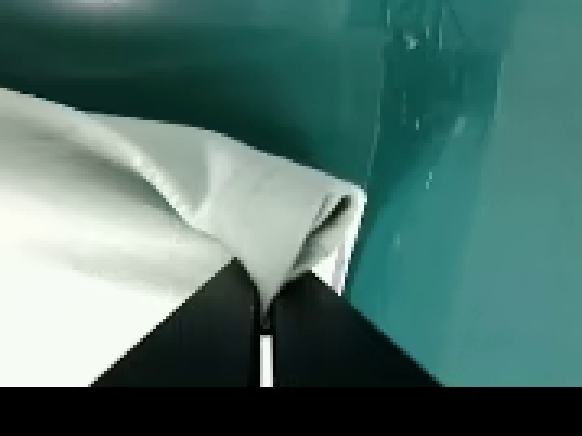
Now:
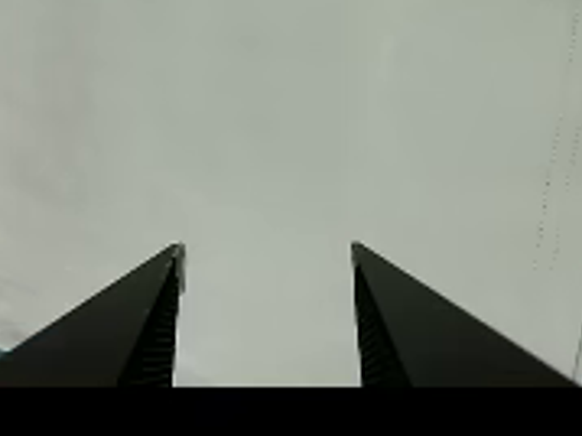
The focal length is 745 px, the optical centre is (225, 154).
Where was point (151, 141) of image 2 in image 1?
out of view
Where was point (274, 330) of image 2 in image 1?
out of view
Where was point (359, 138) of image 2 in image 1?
out of view
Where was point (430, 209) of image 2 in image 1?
out of view
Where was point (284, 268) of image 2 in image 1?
out of view
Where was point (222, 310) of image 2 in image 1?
out of view
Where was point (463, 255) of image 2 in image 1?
out of view
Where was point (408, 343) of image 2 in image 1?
on the gripper
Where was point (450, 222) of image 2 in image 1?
out of view
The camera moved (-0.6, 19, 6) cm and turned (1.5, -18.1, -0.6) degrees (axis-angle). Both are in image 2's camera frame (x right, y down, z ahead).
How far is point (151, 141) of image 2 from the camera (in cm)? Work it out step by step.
In image 1: out of view, so can't triangulate
Depth by eye ≈ 36.1 cm
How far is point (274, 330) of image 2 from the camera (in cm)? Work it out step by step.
In image 1: out of view, so can't triangulate
Depth by eye ≈ 35.7 cm
